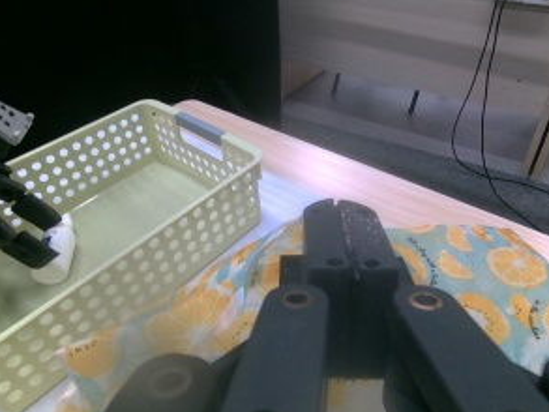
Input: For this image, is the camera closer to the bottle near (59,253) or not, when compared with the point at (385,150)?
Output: yes
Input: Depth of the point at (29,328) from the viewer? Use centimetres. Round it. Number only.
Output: 28
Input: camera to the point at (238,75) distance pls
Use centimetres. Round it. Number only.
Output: 155
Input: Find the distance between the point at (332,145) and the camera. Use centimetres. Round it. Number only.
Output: 173
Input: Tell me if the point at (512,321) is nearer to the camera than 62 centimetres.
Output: yes
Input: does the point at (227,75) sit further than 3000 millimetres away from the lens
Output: no
